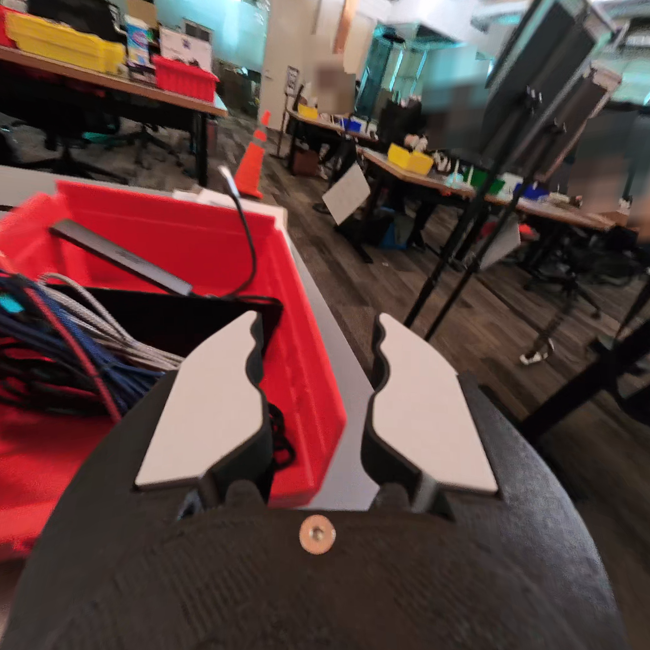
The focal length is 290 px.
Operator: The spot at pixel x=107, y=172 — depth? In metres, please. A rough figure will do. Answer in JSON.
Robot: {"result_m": 2.06}
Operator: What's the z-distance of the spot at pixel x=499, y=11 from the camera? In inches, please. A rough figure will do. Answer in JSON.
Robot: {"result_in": 200}
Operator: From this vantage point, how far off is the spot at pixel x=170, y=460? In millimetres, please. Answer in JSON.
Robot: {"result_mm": 65}
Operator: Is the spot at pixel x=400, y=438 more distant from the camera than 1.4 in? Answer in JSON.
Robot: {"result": true}
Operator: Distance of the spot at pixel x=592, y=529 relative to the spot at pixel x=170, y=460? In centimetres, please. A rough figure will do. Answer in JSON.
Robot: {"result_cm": 162}
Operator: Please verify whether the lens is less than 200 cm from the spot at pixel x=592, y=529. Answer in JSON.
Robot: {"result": true}
